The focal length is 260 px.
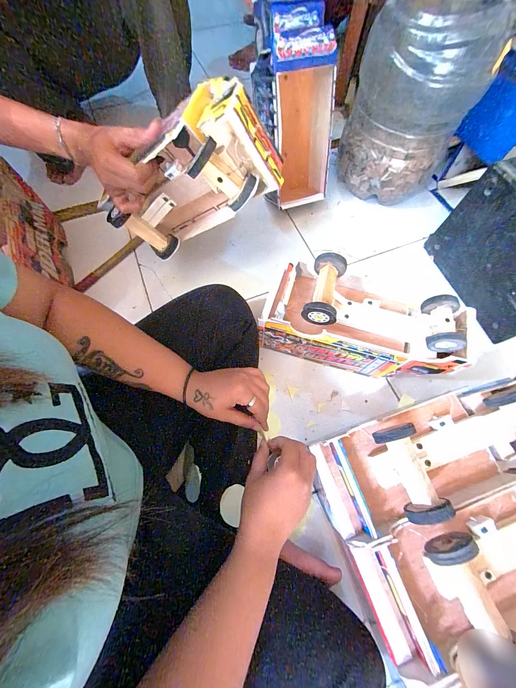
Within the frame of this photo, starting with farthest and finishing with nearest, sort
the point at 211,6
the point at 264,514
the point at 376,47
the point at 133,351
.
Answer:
the point at 211,6
the point at 376,47
the point at 133,351
the point at 264,514

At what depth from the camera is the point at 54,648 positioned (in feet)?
0.408

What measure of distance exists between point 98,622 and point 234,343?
317 mm

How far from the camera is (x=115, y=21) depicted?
524 mm

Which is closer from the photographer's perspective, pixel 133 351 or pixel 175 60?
pixel 133 351

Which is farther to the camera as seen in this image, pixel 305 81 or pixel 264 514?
pixel 305 81

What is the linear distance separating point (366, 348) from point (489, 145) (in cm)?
59.5

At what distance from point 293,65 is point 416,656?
2.917 feet

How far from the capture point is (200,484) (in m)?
0.403

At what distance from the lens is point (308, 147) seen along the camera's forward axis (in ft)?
2.036

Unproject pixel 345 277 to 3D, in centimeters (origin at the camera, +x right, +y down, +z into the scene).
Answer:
(15.8, -12.1, 47.6)

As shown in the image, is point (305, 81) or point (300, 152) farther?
point (300, 152)

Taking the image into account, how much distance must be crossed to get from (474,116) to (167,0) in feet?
2.124

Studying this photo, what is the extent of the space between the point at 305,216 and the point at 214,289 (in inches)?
15.66

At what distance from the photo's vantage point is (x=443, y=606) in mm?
321

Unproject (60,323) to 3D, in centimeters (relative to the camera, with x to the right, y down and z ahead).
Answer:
(-21.8, -2.3, 29.1)

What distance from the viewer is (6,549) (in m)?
0.131

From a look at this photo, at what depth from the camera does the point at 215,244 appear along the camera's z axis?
64.7 cm

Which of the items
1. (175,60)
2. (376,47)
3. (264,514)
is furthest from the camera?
(175,60)

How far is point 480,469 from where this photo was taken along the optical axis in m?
0.378

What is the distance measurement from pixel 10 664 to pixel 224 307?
1.276ft

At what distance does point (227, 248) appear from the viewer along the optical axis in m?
0.643

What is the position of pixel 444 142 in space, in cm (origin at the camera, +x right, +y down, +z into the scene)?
(40.1, -43.4, 56.4)
